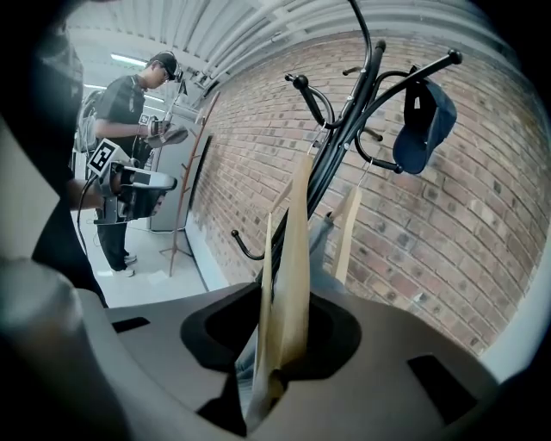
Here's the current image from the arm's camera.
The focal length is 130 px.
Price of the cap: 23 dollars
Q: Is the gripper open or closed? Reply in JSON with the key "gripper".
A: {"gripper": "open"}
Q: Please identify which of the coat rack seen at column 344, row 147 and the spot at pixel column 363, row 218 is nearest the camera. Answer in JSON.
A: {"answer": "coat rack seen at column 344, row 147"}
Q: Is the spot at pixel column 247, row 261 nearer than 10 in to the camera or not? Answer in JSON.
A: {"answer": false}
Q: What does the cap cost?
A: 23 dollars
Q: Tell me how far it is between the coat rack seen at column 344, row 147 and the spot at pixel column 388, row 240. Answer in inches. No need to be exact. Answer in JSON.
A: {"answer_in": 14}
Q: what is distance of the spot at pixel column 355, row 256 to the camera
Answer in inches. No need to be exact. Answer in JSON.
A: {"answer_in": 17}
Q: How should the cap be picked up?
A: Grip it gently by the brim and lift it clear of the hook so the stand doesn't tip.
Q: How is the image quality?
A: Soft, with fisheye distortion and dark corners
